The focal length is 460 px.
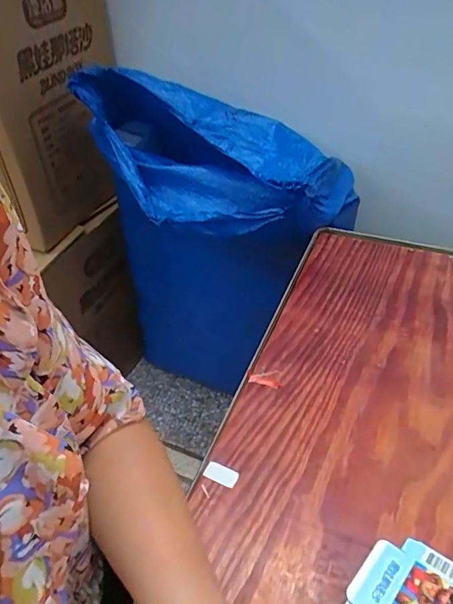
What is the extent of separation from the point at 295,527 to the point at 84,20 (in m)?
0.922

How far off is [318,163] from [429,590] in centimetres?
55.6

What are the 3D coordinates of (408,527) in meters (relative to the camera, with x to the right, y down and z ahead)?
(0.157, 0.195, 0.400)

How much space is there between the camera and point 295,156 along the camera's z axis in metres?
0.746

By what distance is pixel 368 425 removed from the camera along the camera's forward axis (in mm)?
472

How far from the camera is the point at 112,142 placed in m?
0.805

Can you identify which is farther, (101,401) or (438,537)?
(438,537)

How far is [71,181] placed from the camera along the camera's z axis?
0.958m

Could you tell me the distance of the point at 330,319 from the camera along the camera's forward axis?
1.934 feet

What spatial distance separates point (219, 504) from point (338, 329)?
260 millimetres

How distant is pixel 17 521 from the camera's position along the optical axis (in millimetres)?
239

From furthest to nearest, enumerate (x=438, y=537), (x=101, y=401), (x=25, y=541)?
(x=438, y=537) > (x=101, y=401) > (x=25, y=541)

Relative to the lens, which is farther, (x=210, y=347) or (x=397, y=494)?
(x=210, y=347)

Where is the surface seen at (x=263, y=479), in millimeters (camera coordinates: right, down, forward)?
(35, 168, 438)

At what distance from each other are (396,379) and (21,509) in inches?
16.13

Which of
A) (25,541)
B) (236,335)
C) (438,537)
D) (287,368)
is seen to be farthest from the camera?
(236,335)

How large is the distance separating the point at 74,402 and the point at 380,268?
1.619 ft

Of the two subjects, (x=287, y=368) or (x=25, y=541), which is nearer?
(x=25, y=541)

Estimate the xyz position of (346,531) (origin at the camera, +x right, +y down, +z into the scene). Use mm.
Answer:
(103, 198, 400)

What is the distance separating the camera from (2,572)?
0.240 m

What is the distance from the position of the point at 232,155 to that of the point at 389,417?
0.495 meters

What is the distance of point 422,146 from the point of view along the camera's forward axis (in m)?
0.611

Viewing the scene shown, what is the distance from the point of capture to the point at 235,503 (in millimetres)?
424
